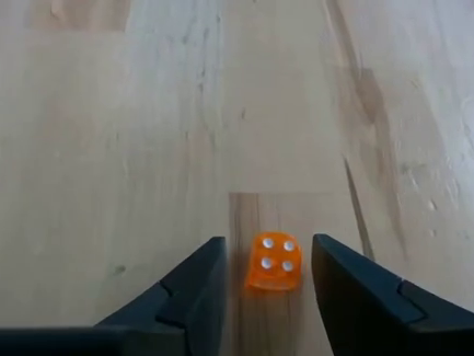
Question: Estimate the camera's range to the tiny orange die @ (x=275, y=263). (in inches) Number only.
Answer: 4.2

